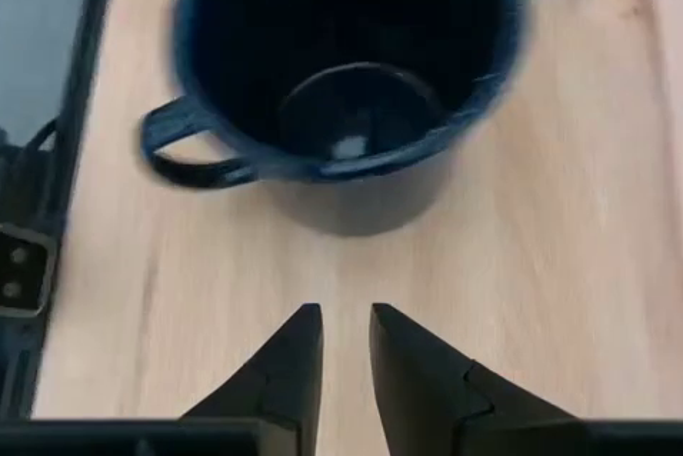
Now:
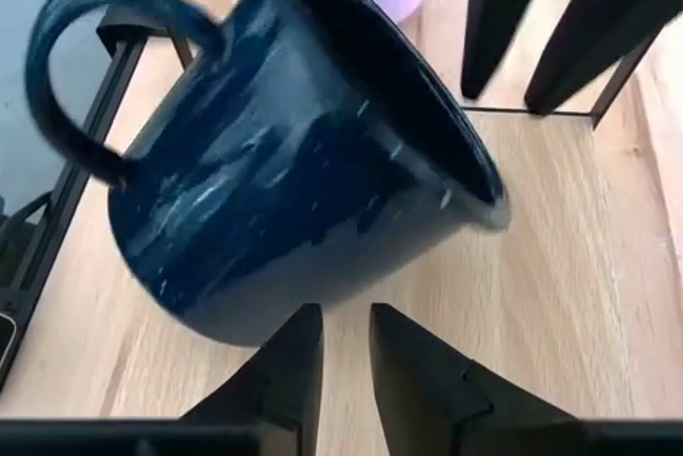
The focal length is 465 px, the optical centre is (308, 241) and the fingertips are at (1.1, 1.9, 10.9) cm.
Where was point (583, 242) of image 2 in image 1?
[576, 127]
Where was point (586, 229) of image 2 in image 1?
[580, 110]
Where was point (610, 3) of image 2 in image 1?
out of view
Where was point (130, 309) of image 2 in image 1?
[153, 217]
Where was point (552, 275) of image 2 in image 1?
[549, 170]
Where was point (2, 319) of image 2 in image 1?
[36, 245]
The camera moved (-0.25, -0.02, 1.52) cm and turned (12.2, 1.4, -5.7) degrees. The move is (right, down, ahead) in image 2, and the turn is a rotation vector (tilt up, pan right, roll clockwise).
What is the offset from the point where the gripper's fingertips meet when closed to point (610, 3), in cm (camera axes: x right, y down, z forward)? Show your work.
Match in image 1: out of view, so can't triangulate
Depth: about 10.9 cm
Right of the camera: about 7.2 cm
Down from the camera: about -5.7 cm
Offset = (right, down, depth) - fingertips = (7.2, -5.7, 10.9) - (1.1, 1.9, 10.9) = (6.1, -7.6, 0.0) cm
Would the fingertips close on that exact spot? no
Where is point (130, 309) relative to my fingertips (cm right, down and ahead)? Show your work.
Match in image 1: (153, 217)
Lens distortion: small
Without the rotation = (153, 217) rotated by (-12.2, -1.4, 5.7) degrees = (137, 300)
Parallax in y = 300 - 309 = -9 px, too small to triangulate
Depth: about 25.1 cm
Right of the camera = (x - centre x) * depth / focal length = (130 - 308) * 25.1 / 465 = -9.6 cm
Down from the camera = (y - centre y) * depth / focal length = (309 - 241) * 25.1 / 465 = 3.7 cm
Offset = (right, down, depth) - fingertips = (-9.6, 3.7, 25.1) - (1.1, 1.9, 10.9) = (-10.7, 1.8, 14.2) cm
Would the fingertips close on that exact spot? no
